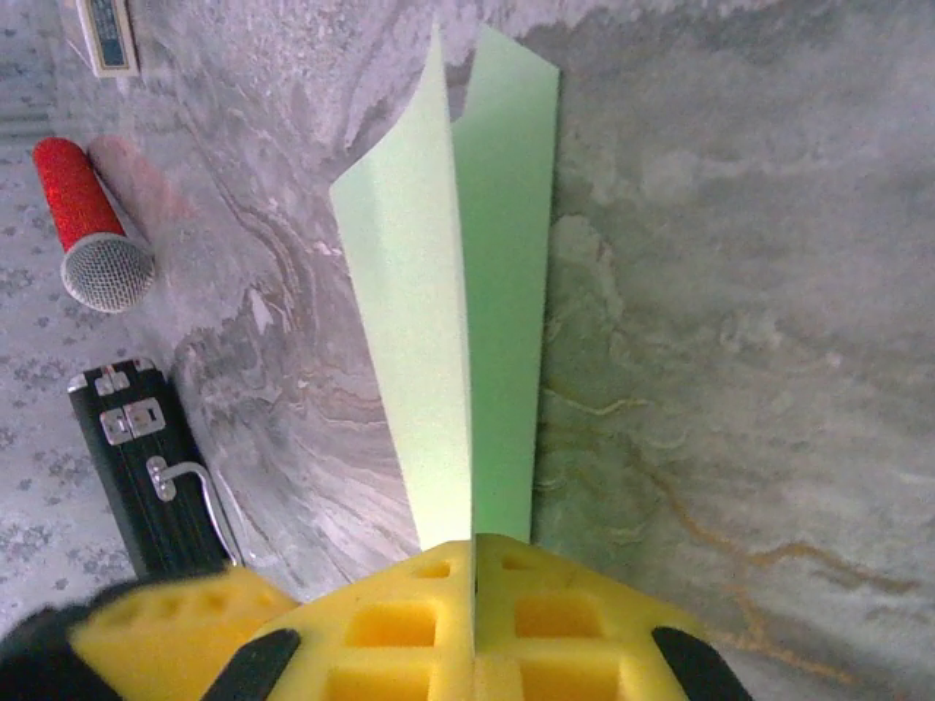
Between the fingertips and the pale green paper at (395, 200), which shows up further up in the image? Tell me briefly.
The pale green paper at (395, 200) is further up in the image.
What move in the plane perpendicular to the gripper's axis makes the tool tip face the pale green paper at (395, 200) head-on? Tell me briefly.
0.016 m to the left and 0.050 m up, roughly.
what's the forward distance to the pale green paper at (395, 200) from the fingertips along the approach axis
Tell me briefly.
About 0.051 m, forward only.
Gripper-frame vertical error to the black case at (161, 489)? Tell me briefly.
Shift 0.215 m down.
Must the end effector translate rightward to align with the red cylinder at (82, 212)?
no
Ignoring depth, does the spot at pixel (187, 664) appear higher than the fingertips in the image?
No.
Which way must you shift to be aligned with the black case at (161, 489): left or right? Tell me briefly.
I'm going with left.
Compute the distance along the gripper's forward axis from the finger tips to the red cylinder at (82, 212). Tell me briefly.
About 0.328 m, forward only.
